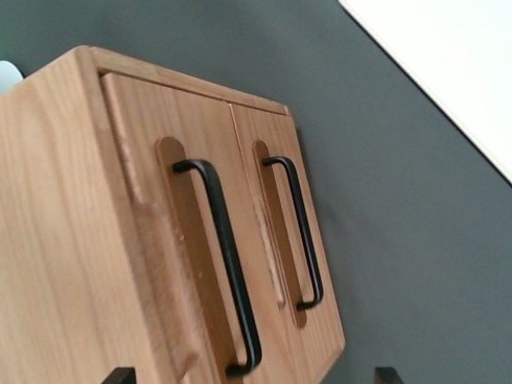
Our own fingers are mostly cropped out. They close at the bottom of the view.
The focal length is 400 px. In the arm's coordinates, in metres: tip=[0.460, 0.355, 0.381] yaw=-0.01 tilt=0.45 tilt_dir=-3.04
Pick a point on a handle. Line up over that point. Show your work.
Handle: at (207, 172)
Where the gripper would land: (407, 225)
Gap right in the image ~ -0.102 m
Gap up in the image ~ 0.075 m
Image right, in the arm's axes = (cos(yaw), sin(yaw)) = (cos(-0.01), sin(-0.01)) = (1.000, -0.010)
Image up, in the arm's axes = (-sin(yaw), cos(yaw)) = (0.010, 1.000)
Move = gap right * image right + gap up * image up = -0.102 * (1.000, -0.010) + 0.075 * (0.010, 1.000) = (-0.101, 0.076) m
Goal = tip + move = (0.460, 0.355) + (-0.101, 0.076) = (0.359, 0.431) m
Distance to move = sqrt((-0.101)**2 + 0.076**2) = 0.126 m
Lined up before the move (within 0.02 m)? 0.126 >= 0.02, so no
